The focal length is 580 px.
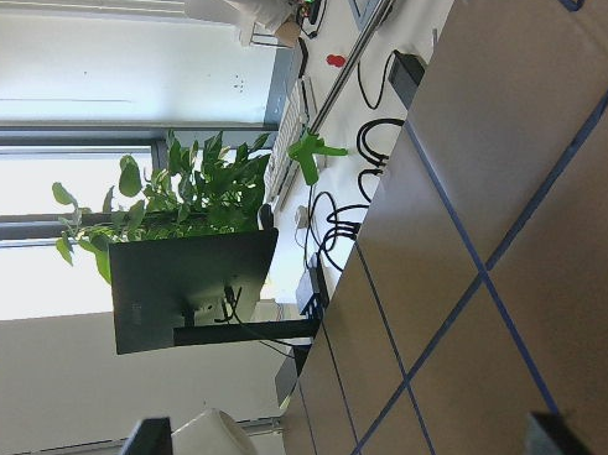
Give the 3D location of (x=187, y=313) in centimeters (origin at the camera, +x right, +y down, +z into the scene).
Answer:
(-25.4, 18.8, 126.1)

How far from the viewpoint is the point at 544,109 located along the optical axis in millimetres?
489

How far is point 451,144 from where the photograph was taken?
62.8cm

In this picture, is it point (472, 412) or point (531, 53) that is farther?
point (472, 412)

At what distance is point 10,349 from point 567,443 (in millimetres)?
2880

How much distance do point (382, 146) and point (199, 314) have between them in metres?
0.598

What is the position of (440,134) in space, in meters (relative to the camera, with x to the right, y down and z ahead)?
(0.154, -0.106, 0.650)

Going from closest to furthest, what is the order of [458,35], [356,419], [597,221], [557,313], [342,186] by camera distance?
[597,221] < [557,313] < [458,35] < [356,419] < [342,186]

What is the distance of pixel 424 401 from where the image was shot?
719mm

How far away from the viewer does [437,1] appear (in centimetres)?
77.9

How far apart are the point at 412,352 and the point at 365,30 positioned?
47.4cm

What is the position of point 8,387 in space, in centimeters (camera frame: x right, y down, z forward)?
(-127.7, 69.2, 248.5)

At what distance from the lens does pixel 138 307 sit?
119.7cm

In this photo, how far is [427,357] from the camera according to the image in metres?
0.707

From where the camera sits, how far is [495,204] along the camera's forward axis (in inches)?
22.03

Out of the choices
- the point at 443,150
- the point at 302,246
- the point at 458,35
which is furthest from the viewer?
the point at 302,246

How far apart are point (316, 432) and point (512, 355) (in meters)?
0.692

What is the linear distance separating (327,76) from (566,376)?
85.9cm

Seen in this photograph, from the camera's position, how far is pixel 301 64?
1.348 m

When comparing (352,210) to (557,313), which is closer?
(557,313)

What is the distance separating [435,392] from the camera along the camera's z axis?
0.694m

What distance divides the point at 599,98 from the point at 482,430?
356 millimetres

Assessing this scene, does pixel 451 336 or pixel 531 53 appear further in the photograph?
pixel 451 336
